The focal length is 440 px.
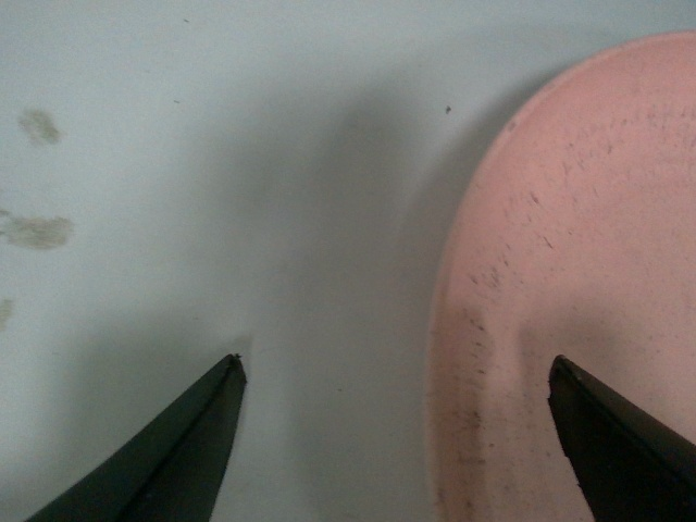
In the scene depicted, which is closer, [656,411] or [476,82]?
[656,411]

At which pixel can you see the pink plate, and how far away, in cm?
(566,273), 12.7 cm

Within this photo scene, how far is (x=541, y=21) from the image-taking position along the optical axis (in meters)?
0.157

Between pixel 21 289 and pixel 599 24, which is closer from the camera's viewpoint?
pixel 21 289

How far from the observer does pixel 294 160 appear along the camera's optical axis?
0.406ft

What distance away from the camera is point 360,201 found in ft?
0.406

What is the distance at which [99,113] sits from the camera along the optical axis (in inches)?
4.60

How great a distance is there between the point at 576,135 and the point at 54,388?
0.151m

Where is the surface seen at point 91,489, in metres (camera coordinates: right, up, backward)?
(-0.037, -0.032, -0.062)

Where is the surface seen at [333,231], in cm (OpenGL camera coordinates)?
(-0.4, 1.0, -12.0)

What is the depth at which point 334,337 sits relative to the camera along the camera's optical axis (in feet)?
0.366

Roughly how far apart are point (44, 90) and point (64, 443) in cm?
9.1

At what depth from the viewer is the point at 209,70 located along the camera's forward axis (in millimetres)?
127

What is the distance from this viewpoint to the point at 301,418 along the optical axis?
10.4cm

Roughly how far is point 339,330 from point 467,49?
0.347ft

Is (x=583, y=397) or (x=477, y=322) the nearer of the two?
(x=583, y=397)

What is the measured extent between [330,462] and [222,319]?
0.142 ft

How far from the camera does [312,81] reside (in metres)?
0.132
